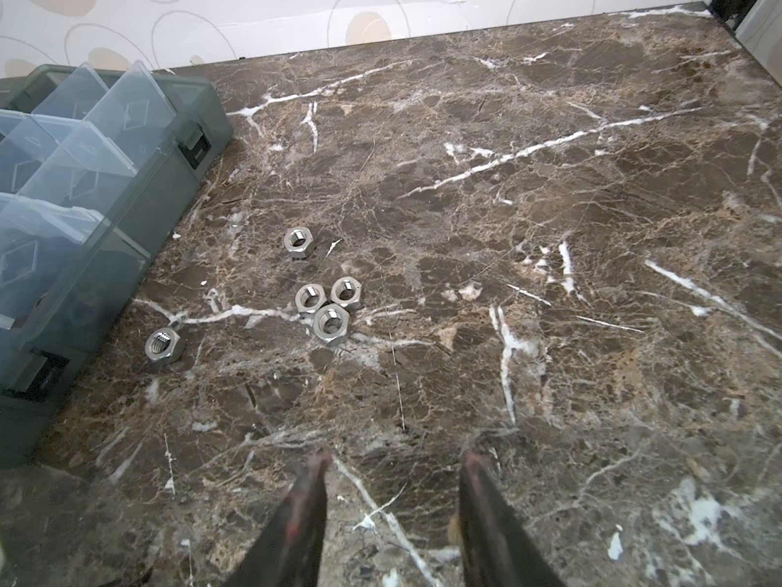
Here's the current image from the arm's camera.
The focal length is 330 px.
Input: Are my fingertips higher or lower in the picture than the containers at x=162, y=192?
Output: lower
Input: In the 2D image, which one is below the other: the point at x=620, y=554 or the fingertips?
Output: the point at x=620, y=554
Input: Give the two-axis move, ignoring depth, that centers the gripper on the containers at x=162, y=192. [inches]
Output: left 7.1 inches; up 1.5 inches
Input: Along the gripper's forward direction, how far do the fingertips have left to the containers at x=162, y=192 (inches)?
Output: about 7.8 inches
